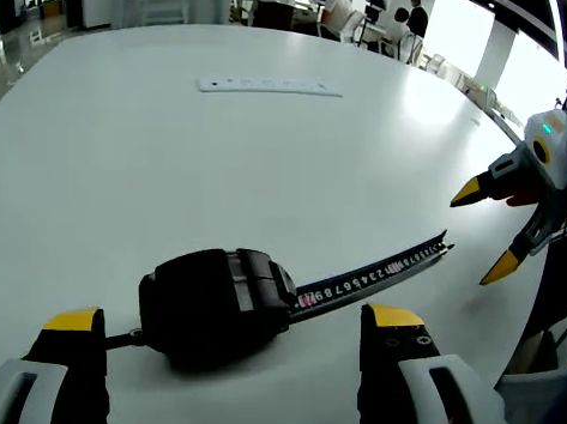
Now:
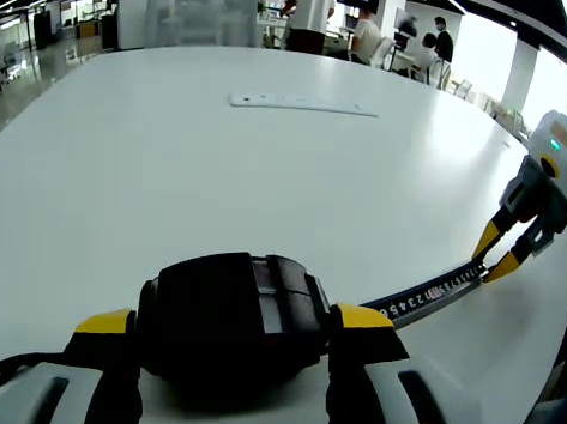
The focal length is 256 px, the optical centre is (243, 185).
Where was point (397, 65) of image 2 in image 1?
[367, 37]
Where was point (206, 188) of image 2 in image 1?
[182, 178]
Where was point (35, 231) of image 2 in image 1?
[27, 234]
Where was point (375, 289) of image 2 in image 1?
[341, 264]
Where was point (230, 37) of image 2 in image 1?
[197, 12]
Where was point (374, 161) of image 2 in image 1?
[339, 142]
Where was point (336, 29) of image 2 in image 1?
[305, 0]
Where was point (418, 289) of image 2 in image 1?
[379, 264]
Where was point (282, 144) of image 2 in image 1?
[251, 129]
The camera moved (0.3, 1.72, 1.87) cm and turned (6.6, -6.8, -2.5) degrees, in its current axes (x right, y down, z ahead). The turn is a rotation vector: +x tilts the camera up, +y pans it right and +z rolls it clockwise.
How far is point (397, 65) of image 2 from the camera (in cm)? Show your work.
In image 1: (367, 37)
Lens distortion: too large to triangulate
Depth by eye ≈ 332.5 cm
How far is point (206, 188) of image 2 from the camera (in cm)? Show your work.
In image 1: (182, 178)
Lens distortion: small
Corrected for the turn = (182, 178) rotated by (-6.6, 6.8, 2.5) degrees = (213, 205)
Parallax in y = 205 − 188 = 17 px
Pixels from centre = 205 − 185 = 20 px
Depth = (focal length × move down − pixels from centre × move ahead) / parallax = (256 × 1.72 − 20 × 1.87) / 17 = (440.32 − 37.4) / 17 = 402.92 / 17 = 23.7 cm
